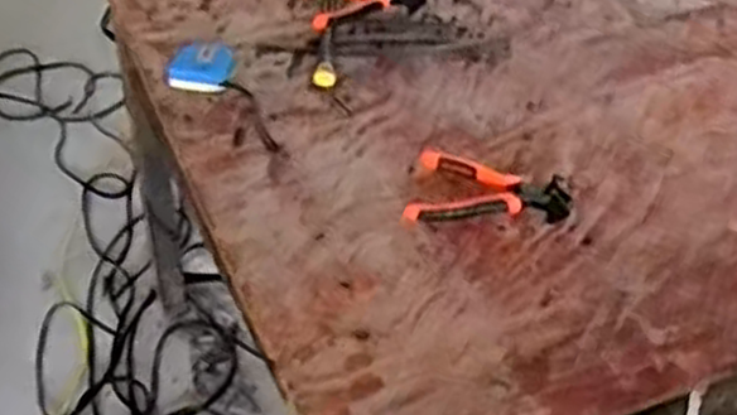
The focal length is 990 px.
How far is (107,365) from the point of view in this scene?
1.792 metres

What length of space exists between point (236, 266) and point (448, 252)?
20.9 centimetres

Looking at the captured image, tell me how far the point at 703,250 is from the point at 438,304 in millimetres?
283

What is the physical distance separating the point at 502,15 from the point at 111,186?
1.073m

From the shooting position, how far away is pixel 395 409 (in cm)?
84.6

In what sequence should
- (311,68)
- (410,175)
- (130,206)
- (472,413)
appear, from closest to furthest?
(472,413) < (410,175) < (311,68) < (130,206)

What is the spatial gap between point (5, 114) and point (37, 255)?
41.5 cm

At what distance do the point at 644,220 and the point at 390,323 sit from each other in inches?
11.90

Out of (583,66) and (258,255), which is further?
(583,66)

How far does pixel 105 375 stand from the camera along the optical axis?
1777 mm

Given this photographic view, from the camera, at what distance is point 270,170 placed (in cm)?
107.5

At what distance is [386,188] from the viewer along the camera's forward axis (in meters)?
1.054

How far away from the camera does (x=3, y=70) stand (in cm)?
232.6

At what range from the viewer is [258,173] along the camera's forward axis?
3.515 ft

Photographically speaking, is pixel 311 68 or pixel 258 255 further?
pixel 311 68

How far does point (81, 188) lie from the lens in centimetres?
207.2

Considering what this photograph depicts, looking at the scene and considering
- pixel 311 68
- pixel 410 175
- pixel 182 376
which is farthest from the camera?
pixel 182 376

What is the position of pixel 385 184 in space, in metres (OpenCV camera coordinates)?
(0.018, -0.024, 1.058)

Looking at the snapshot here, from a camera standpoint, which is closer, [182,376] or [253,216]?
[253,216]

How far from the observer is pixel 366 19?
1259 millimetres

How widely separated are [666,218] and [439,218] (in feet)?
0.782

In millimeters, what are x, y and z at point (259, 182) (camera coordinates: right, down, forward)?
(-116, -27, 1061)

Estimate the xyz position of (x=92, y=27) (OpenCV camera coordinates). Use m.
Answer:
(-0.641, -0.420, 2.341)
